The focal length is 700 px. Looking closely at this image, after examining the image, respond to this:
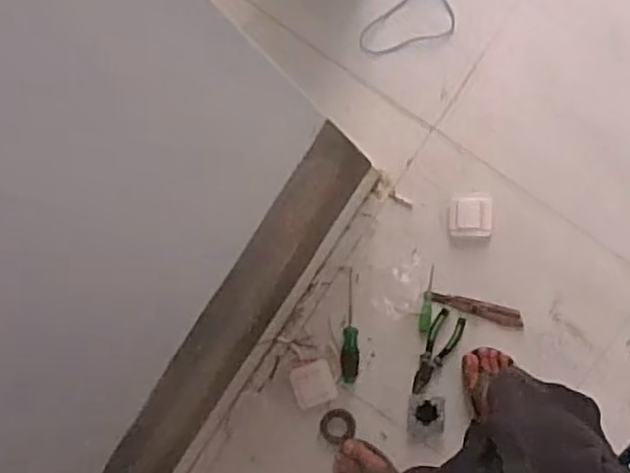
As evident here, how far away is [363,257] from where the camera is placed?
131.2 centimetres

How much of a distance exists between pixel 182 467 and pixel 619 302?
2.924 ft

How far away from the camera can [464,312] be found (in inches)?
48.96

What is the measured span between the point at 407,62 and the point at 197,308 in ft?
2.09

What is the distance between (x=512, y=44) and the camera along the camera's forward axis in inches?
49.93

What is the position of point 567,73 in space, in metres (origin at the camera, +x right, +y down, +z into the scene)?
(0.452, -0.288, 1.246)

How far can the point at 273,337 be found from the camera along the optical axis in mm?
1339

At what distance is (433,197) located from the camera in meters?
1.29

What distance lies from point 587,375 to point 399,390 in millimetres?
348

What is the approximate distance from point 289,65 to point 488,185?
1.366 feet

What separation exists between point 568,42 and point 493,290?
1.492 ft

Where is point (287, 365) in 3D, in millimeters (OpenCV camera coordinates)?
(-49, 247, 1331)

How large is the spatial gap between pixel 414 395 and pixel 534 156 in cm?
49.0

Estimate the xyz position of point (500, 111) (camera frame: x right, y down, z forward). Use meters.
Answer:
(0.337, -0.223, 1.272)

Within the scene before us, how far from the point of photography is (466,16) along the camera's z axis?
4.227 ft

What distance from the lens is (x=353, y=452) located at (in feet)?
4.23

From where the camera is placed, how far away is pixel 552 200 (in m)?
1.25

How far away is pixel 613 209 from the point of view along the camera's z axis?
122.6 cm
